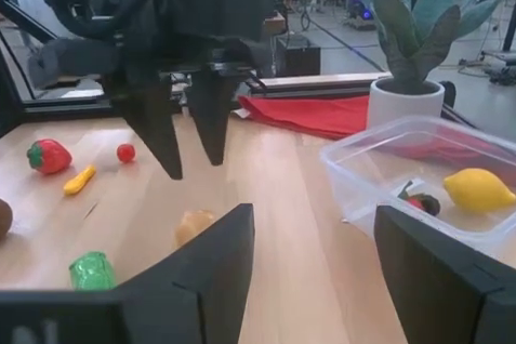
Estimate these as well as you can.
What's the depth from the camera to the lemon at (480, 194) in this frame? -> 33.4 centimeters.
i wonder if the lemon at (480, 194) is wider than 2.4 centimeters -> Yes.
